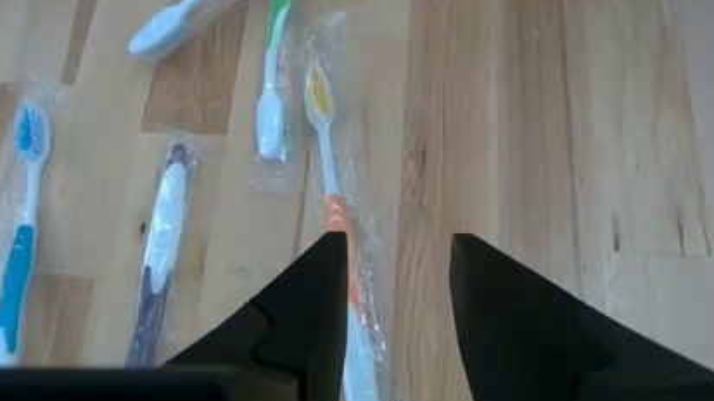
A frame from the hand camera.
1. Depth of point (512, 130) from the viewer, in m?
approx. 0.263m
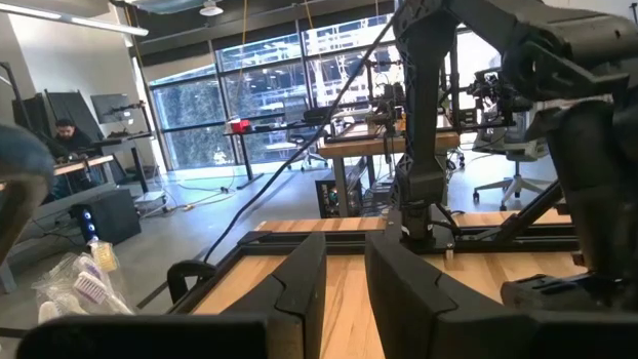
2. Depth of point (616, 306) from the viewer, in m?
approx. 0.224m
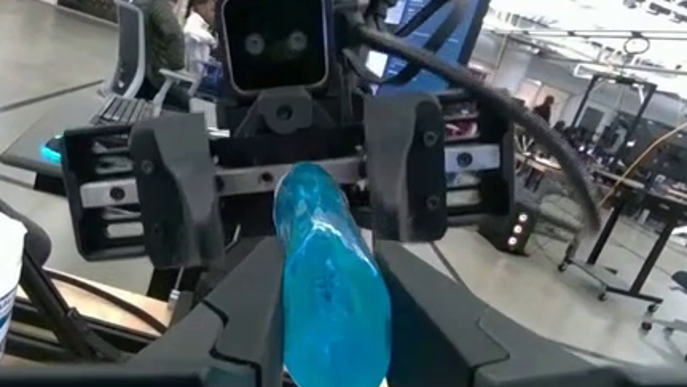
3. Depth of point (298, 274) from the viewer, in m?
approx. 0.087m
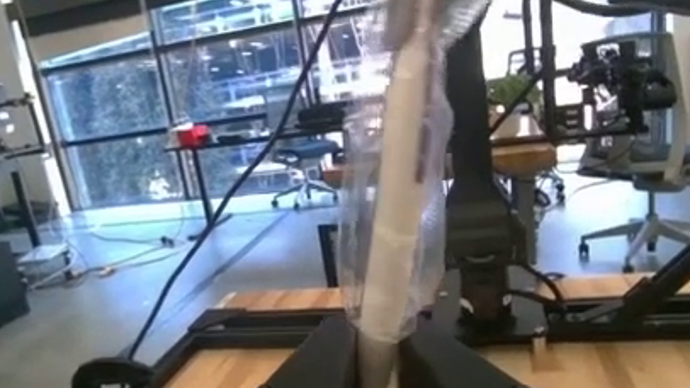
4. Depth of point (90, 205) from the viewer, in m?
approx. 5.028m
